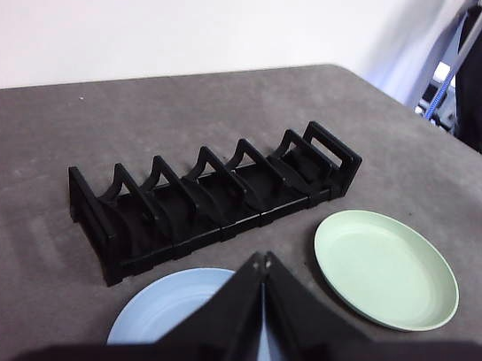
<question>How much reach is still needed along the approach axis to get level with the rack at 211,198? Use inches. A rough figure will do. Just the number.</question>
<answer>15</answer>
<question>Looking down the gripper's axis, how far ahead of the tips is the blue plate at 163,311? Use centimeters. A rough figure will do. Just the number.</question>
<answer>23</answer>
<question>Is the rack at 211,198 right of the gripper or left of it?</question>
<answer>left</answer>
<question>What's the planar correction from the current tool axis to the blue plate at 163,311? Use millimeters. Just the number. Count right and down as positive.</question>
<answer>-104, 202</answer>
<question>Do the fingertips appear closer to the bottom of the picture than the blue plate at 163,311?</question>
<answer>no</answer>
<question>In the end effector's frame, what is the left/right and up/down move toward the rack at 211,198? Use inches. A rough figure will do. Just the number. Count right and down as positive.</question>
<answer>-3, 5</answer>
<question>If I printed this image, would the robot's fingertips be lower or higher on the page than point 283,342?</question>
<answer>higher</answer>
